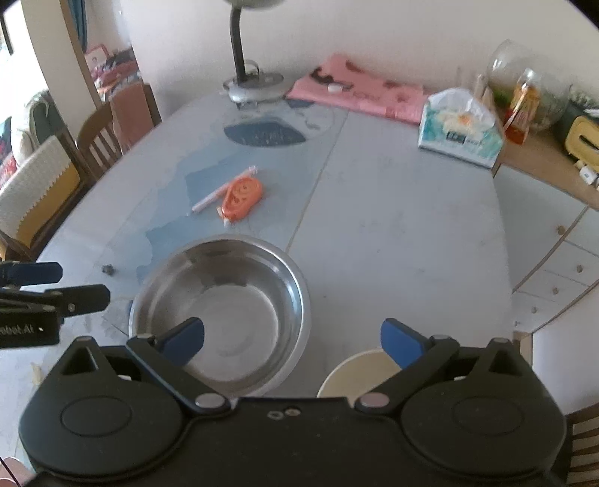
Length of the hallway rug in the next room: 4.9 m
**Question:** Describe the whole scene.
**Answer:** A pale table with blue patches stands against a light wall, holding a shiny metal basin, a small orange item, a pack of tissues and a folded pink cloth-like item. Wooden chairs are on the left, and a white cabinet with drawers is on the right. A black gripper with blue pads reaches in from the bottom of the view.

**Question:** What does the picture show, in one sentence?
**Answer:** It shows a black gripper with blue pads over a household table that has a metal basin and a few everyday items on it.

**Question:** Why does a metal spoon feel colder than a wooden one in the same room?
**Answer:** Metal conducts heat away from your hand faster than wood does.

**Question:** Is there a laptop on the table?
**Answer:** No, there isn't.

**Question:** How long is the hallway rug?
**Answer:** The hallway rug is 4.9 m long.

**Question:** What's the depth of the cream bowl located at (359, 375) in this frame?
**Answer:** 22.2 cm from the camera.

